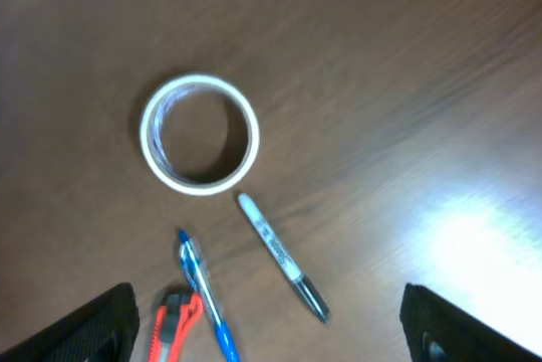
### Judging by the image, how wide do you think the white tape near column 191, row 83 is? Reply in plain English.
About 9.1 centimeters.

